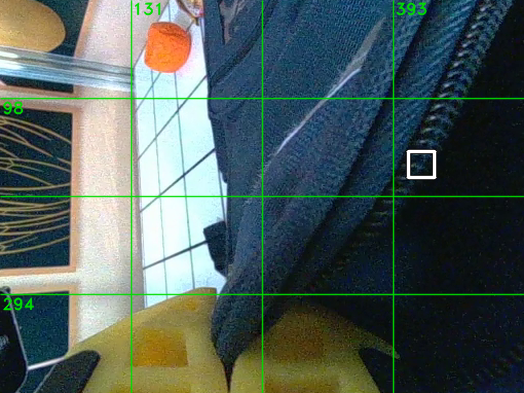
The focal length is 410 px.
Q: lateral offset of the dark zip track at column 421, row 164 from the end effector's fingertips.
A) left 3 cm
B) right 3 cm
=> B) right 3 cm
